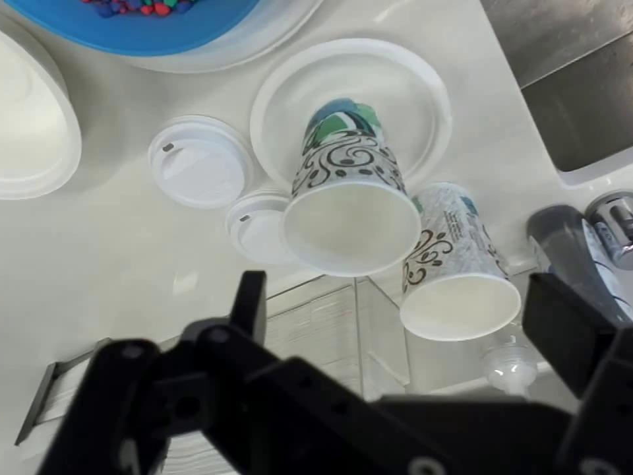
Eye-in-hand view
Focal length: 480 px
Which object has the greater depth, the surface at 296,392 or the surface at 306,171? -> surface at 306,171
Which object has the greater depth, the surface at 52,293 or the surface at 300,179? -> surface at 52,293
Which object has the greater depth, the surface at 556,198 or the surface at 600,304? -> surface at 556,198
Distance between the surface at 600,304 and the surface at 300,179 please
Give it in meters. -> 0.250
